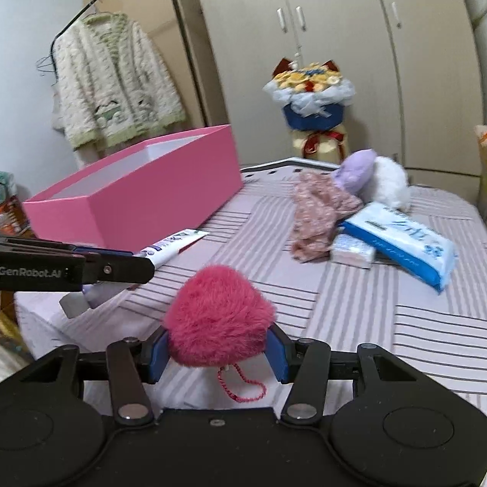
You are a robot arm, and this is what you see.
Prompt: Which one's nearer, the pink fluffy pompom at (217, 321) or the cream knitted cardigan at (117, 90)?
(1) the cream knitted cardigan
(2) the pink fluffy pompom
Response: (2) the pink fluffy pompom

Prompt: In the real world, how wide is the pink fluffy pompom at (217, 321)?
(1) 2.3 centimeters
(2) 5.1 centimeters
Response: (2) 5.1 centimeters

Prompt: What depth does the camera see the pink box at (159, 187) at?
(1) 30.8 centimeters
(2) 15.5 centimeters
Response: (1) 30.8 centimeters

